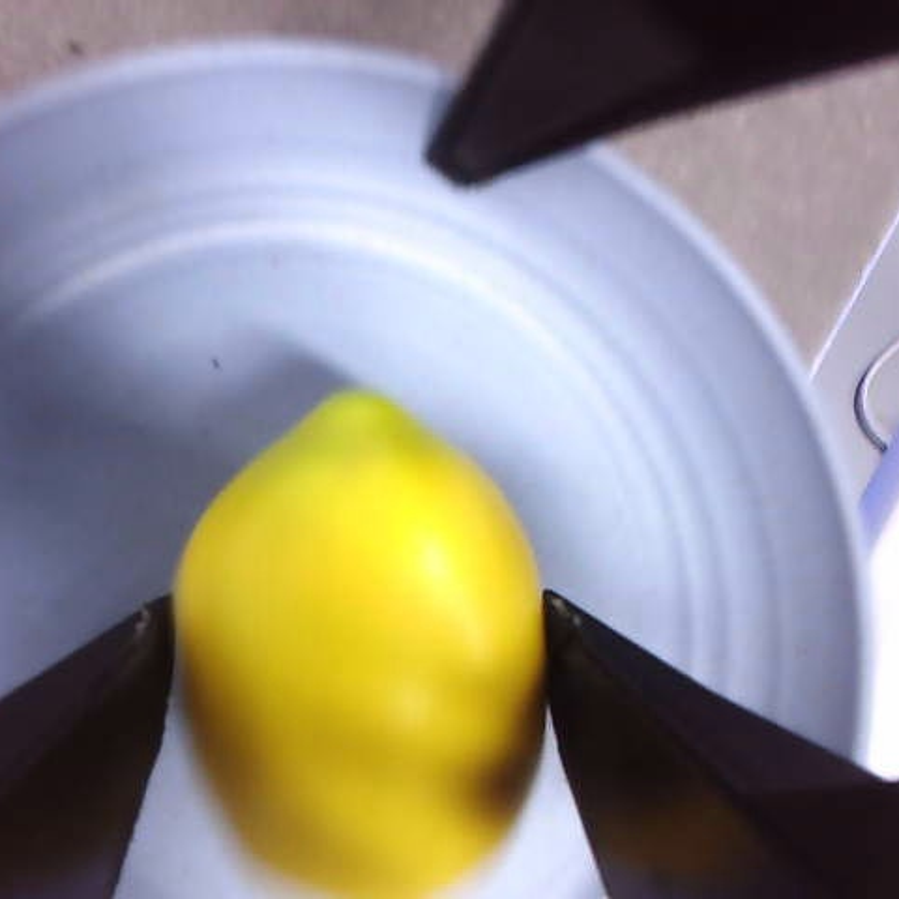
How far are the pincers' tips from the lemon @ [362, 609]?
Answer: Roughly 30 millimeters.
